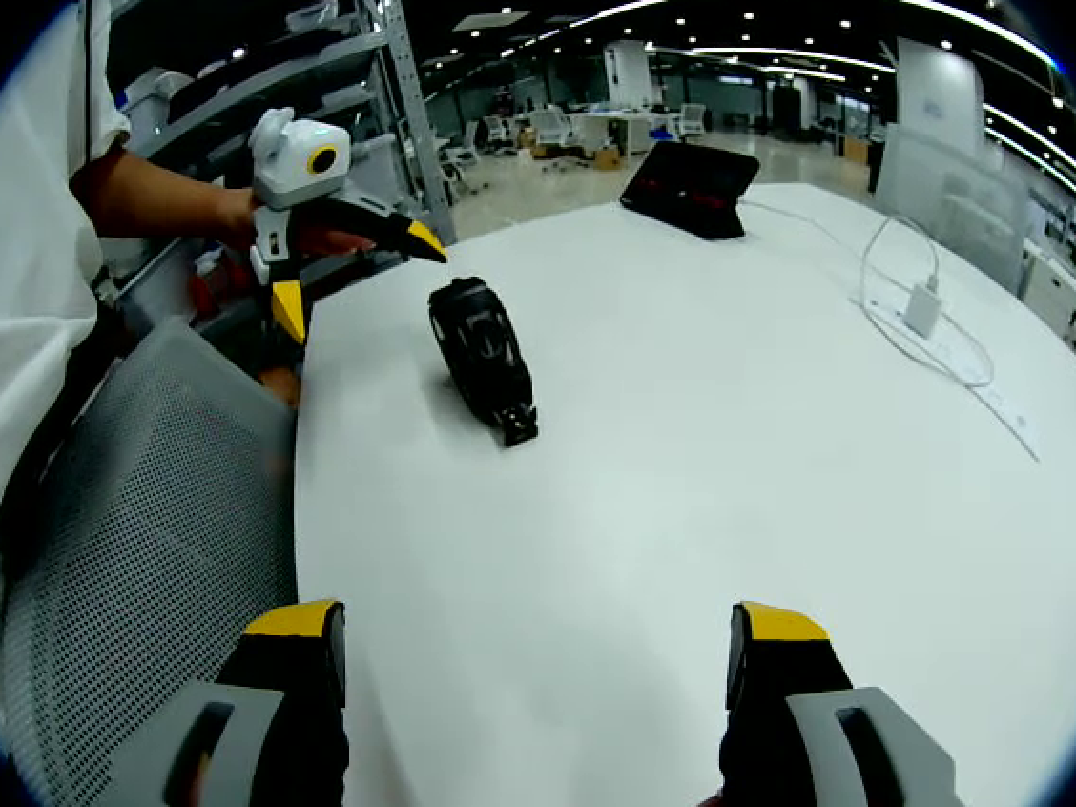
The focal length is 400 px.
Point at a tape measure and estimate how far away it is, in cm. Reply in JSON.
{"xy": [481, 351], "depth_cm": 24.6}
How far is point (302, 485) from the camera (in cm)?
26.0
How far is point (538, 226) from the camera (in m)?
0.584
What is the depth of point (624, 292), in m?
0.393
